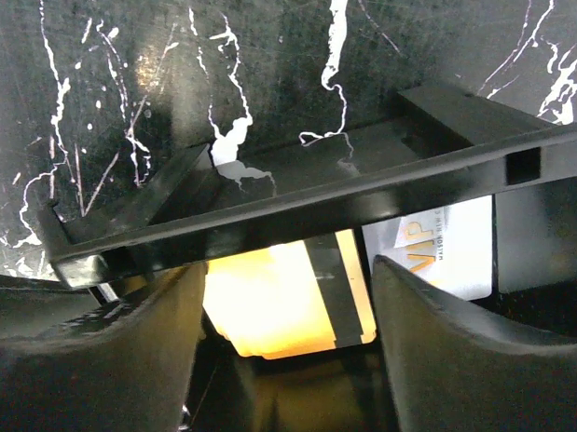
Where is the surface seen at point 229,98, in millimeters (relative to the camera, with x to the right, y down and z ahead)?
(-23, -46, 143)

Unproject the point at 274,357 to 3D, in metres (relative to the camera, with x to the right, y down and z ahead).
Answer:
(-0.007, 0.069, 0.178)

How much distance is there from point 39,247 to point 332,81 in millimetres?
157

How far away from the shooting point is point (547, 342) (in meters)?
0.060

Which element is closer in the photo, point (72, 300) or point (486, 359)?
point (486, 359)

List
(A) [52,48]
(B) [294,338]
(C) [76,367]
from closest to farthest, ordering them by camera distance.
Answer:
1. (C) [76,367]
2. (A) [52,48]
3. (B) [294,338]

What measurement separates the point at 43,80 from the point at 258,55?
84mm

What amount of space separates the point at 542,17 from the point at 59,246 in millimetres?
170

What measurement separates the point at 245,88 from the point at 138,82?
41 mm

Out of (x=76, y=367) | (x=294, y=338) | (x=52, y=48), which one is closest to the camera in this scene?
(x=76, y=367)

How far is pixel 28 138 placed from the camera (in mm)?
152

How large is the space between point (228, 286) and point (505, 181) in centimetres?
11.8

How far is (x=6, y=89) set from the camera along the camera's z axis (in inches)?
5.63

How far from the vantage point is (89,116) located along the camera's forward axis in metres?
0.147

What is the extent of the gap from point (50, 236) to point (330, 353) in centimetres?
13.3

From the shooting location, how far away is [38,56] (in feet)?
0.450

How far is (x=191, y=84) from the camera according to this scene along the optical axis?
14.1cm

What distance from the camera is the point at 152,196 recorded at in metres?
0.110

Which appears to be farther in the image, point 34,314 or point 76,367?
point 34,314

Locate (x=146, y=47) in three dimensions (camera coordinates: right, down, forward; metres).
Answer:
(-0.052, -0.062, 0.135)

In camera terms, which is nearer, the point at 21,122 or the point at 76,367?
the point at 76,367

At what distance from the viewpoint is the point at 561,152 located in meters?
0.068

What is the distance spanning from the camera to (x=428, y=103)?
0.113 meters
